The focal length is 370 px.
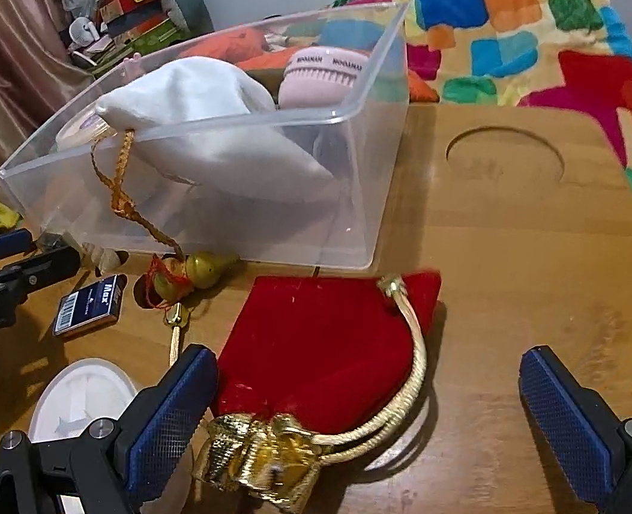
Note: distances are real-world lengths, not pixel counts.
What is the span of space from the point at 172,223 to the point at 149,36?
1.710 meters

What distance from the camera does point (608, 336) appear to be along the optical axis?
0.103 meters

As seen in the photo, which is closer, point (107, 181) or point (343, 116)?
point (343, 116)

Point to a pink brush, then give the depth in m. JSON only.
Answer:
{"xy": [322, 74], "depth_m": 0.163}

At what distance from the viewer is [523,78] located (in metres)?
0.438

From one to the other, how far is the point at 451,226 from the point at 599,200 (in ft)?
0.271

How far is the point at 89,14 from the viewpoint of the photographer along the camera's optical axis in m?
1.418

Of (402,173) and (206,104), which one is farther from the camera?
(402,173)

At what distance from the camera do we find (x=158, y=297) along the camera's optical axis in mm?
172

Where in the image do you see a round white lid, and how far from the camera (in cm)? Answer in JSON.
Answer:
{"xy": [85, 408], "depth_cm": 10.2}

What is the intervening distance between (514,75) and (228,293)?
1.747ft

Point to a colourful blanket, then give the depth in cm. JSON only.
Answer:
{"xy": [553, 29], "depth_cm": 43.4}

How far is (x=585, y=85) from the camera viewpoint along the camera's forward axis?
1.185 feet

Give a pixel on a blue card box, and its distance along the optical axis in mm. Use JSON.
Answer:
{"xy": [88, 308], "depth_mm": 169}

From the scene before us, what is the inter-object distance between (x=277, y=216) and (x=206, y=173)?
0.031 m

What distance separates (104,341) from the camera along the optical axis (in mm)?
162

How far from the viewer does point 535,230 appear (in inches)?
5.71

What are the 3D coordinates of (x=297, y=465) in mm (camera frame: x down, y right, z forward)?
(54, -6, 85)

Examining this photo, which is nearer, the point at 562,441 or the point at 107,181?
the point at 562,441

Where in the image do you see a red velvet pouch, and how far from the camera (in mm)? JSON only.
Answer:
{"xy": [325, 335], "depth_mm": 121}

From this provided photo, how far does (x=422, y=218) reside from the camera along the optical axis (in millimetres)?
167

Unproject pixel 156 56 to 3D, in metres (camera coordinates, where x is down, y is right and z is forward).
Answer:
(-0.167, -0.141, 0.261)
